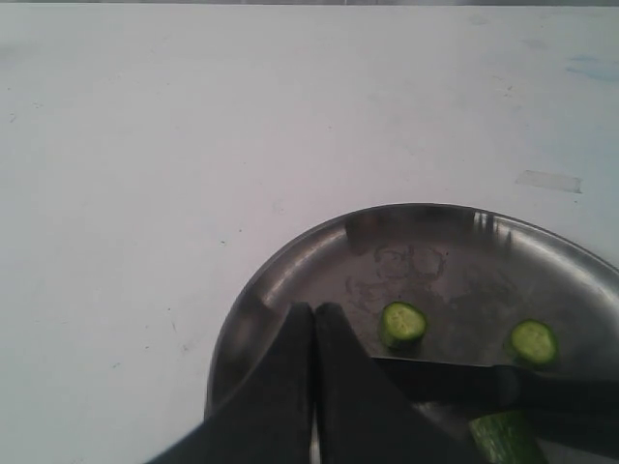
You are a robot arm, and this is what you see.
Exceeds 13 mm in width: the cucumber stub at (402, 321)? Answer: yes
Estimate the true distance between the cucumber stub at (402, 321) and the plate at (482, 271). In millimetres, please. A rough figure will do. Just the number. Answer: 72
